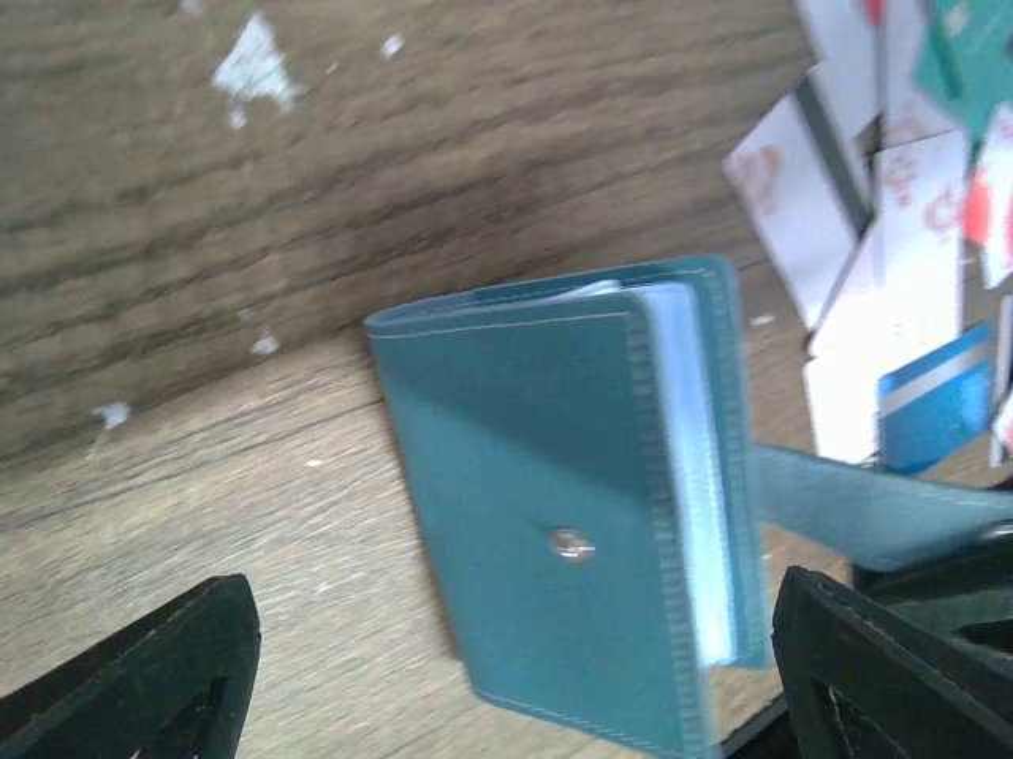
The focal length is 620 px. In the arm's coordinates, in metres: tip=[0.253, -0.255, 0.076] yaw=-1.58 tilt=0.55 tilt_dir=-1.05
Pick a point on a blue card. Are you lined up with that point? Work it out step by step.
Blue card: pixel (937, 399)
Where the gripper would land: (384, 481)
Offset right in the image ≈ 0.247 m
Offset up in the image ≈ -0.004 m
Image right, in the arm's axes = (cos(yaw), sin(yaw)) = (cos(-1.58), sin(-1.58)) = (-0.009, -1.000)
Image up, in the arm's axes = (-sin(yaw), cos(yaw)) = (1.000, -0.009)
Move = offset right × image right + offset up × image up = 0.247 × (-0.009, -1.000) + (-0.004) × (1.000, -0.009) = (-0.006, -0.247) m
Goal = tip + move = (0.253, -0.255) + (-0.006, -0.247) = (0.247, -0.502) m
Distance to move = √((-0.006)² + (-0.247)²) = 0.247 m
Lined up (within 0.02 m)? 0.247 ≥ 0.02, so no
